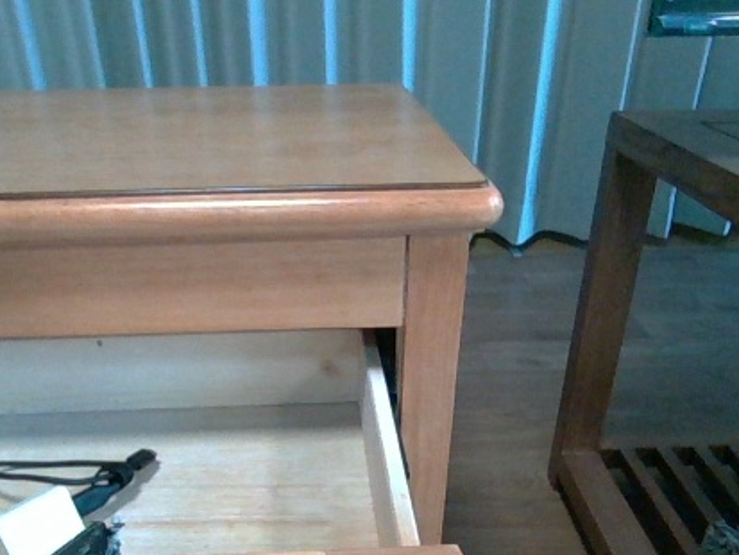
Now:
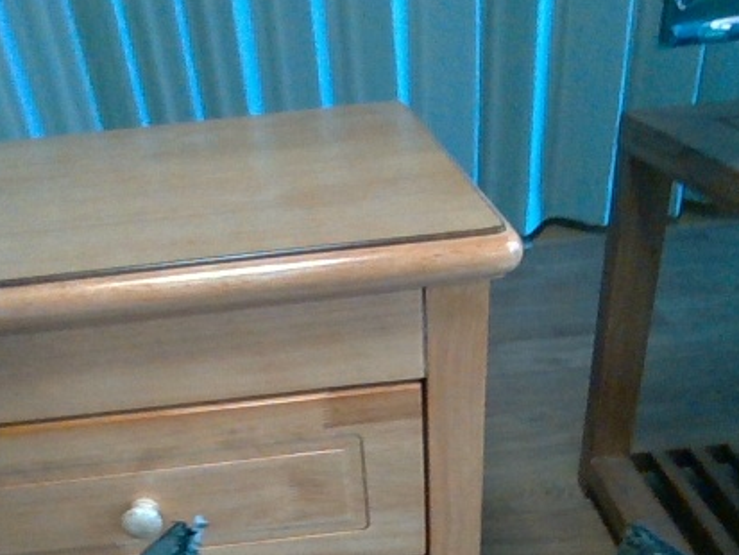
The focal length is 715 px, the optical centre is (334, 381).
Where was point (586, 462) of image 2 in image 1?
[556, 456]
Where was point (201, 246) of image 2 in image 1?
[199, 179]
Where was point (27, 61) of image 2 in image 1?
[40, 30]
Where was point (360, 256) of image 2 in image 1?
[349, 199]
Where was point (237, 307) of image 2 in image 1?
[229, 238]
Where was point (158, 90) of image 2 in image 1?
[167, 70]
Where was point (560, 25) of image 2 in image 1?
[564, 41]
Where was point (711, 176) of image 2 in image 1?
[689, 170]
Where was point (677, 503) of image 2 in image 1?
[640, 498]
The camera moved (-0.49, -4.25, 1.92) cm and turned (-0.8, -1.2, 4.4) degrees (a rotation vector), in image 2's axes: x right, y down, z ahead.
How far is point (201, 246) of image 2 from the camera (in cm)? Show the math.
In image 1: (199, 179)
Lens distortion: small
Without the rotation = (199, 179) rotated by (0.8, 1.2, -4.4) degrees = (198, 179)
Parallax in y = 179 - 246 = -67 px
Pixels from centre = 179 - 381 = -202 px
Depth = (focal length * move down - pixels from centre * move ahead) / parallax = (715 * (-4.25) - (-202) * 1.92) / (-67) = (-3038.75 - (-387.84)) / (-67) = -2650.91 / (-67) = 39.6 cm
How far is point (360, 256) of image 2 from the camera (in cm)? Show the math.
In image 1: (349, 199)
Lens distortion: small
Without the rotation = (349, 199) rotated by (0.8, 1.2, -4.4) degrees = (350, 187)
Parallax in y = 187 - 256 = -69 px
Pixels from centre = 187 - 381 = -194 px
Depth = (focal length * move down - pixels from centre * move ahead) / parallax = (715 * (-4.25) - (-194) * 1.92) / (-69) = (-3038.75 - (-372.48)) / (-69) = -2666.27 / (-69) = 38.6 cm
